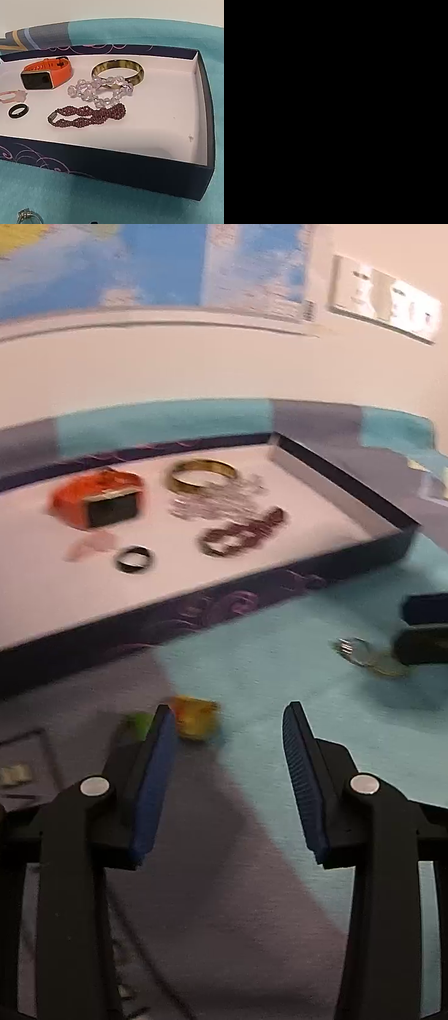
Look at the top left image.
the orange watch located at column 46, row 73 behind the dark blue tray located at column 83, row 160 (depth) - 11.1cm.
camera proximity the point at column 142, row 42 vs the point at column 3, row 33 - The point at column 142, row 42.
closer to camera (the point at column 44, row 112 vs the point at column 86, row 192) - The point at column 86, row 192.
